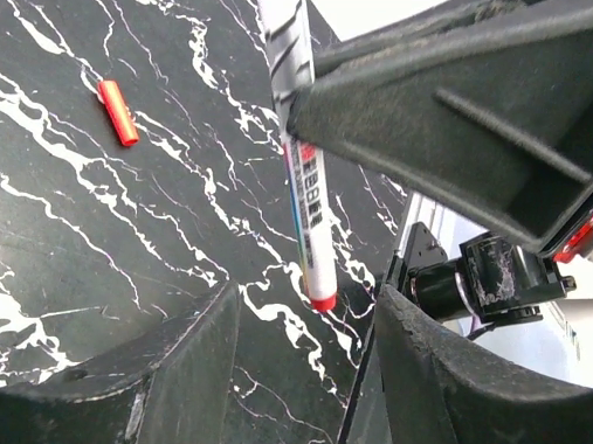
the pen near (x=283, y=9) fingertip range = 8.6 cm
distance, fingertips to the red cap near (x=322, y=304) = 0.6 cm
